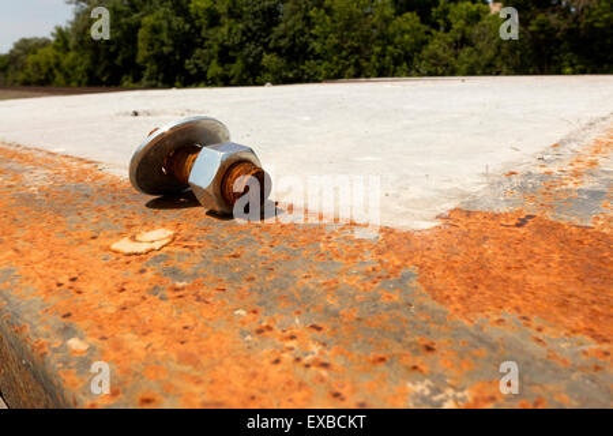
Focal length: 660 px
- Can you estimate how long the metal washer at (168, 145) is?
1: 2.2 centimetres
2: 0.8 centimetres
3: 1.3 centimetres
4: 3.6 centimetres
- 4
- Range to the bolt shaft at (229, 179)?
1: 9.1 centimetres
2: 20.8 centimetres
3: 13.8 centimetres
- 2
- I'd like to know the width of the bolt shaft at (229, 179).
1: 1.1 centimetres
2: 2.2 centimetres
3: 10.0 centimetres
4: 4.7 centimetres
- 1
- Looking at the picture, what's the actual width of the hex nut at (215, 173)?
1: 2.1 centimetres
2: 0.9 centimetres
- 1
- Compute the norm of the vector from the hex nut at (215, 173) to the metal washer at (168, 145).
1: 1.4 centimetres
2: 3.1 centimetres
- 2
